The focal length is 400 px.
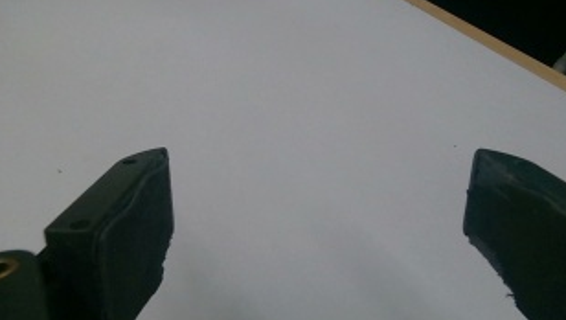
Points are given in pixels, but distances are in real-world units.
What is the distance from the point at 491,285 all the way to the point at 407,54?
0.20 m

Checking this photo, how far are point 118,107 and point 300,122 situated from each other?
0.322ft

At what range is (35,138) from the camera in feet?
0.58

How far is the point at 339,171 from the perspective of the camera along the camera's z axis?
20.7 centimetres

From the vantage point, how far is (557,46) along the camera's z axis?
4.646ft

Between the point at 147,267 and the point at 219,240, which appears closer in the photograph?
the point at 147,267

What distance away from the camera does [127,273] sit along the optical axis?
0.07 m

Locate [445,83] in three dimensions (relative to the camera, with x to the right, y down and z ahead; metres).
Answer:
(0.124, -0.058, 0.302)

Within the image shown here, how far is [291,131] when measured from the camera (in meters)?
0.22

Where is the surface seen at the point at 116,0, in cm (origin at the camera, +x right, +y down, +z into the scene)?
(-12.0, -11.5, 28.4)

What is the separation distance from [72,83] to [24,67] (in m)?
0.03

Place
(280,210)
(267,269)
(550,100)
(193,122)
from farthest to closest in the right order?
(550,100) → (193,122) → (280,210) → (267,269)

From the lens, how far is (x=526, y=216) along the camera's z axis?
0.08 metres

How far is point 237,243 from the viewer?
0.16m

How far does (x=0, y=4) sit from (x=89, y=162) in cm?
15.6

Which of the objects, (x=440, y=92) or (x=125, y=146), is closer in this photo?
(x=125, y=146)

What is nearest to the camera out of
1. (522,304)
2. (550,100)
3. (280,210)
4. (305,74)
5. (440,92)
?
(522,304)

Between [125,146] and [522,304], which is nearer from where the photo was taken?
[522,304]

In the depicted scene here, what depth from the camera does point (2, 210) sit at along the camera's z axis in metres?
0.15

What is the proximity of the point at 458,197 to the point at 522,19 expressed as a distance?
154.5 cm

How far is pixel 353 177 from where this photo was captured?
20.6 cm

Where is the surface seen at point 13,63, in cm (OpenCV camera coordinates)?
(-14.4, -5.2, 21.1)

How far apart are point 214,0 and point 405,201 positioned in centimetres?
22.3
